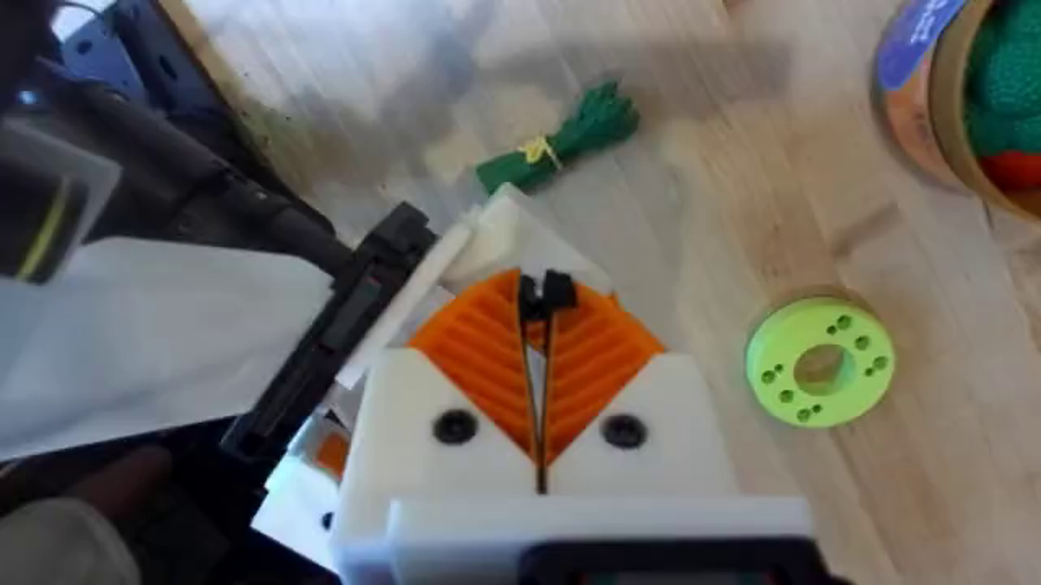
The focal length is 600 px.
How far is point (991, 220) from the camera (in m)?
0.367
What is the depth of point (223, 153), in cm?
36.2
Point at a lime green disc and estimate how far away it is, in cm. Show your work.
Position in the image: (822, 356)
Endpoints: (755, 394), (885, 330)
Span in the image = sqrt((885 - 755)**2 + (394 - 330)**2) = 145 px
Real span ~ 8.8 cm
Depth = focal length * real span / span in the image = 600 * 8.8 / 145 = 36.4 cm
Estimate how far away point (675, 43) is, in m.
0.349
